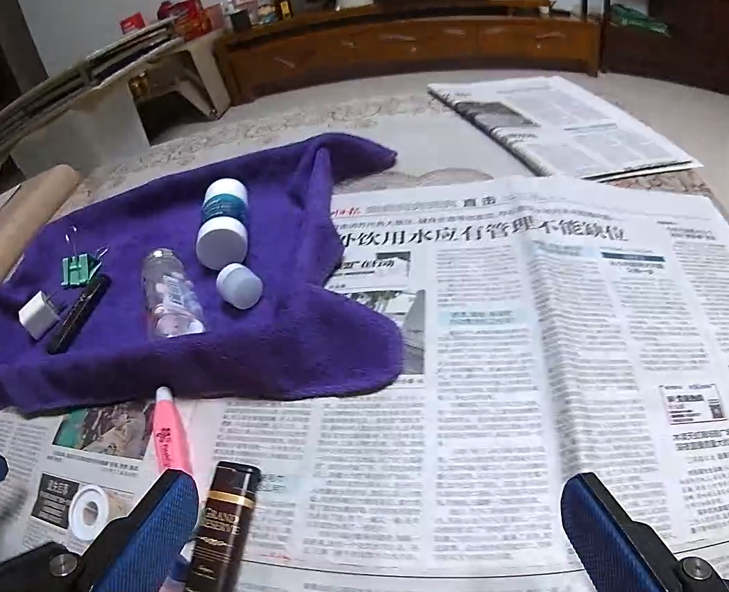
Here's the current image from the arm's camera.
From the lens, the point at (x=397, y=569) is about 5.6 inches away.
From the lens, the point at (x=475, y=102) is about 17.0 inches away.
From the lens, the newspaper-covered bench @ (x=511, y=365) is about 7.9 inches away.
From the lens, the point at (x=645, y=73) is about 65.9 inches away.
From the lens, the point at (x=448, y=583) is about 5.3 inches away.
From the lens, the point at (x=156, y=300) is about 8.9 inches away.
